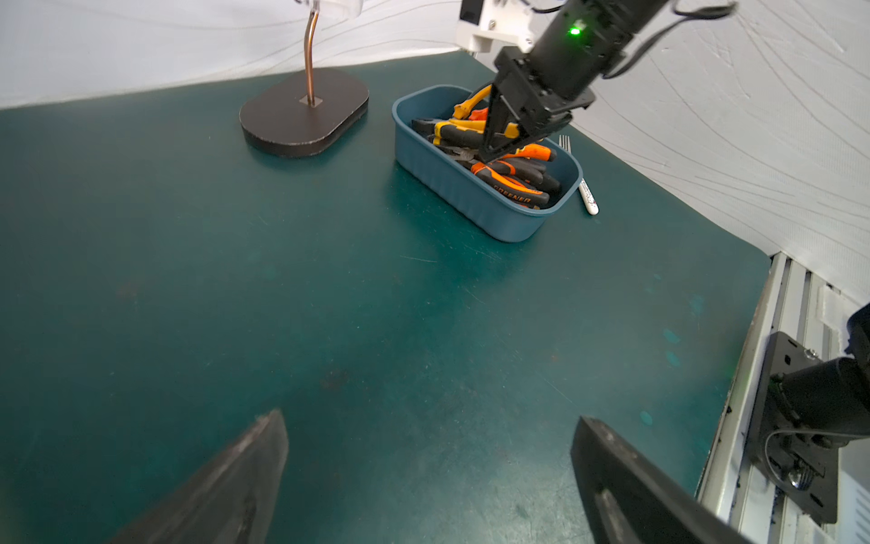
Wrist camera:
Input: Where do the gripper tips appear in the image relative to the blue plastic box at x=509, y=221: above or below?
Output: below
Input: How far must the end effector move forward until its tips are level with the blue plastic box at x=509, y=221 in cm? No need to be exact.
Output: 27 centimeters
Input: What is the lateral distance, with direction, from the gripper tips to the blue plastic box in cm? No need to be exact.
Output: 9 centimeters to the right
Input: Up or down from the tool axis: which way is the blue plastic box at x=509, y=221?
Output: down
